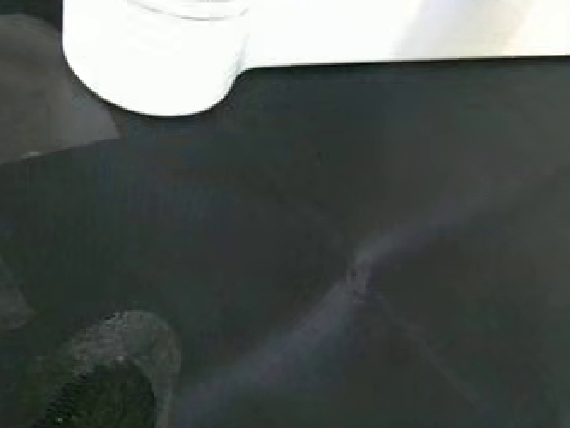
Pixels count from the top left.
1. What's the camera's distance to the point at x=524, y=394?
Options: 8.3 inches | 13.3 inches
8.3 inches
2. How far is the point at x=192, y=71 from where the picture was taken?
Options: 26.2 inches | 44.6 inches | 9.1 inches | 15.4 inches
9.1 inches
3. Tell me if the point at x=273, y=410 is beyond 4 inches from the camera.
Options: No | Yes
Yes
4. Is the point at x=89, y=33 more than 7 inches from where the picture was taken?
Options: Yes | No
Yes
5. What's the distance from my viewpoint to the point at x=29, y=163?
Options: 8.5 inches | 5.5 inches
8.5 inches
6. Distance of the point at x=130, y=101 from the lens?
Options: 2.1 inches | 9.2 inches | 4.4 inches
9.2 inches
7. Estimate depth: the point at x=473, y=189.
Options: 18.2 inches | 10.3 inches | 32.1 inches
10.3 inches
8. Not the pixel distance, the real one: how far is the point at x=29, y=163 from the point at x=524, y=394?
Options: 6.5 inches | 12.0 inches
6.5 inches
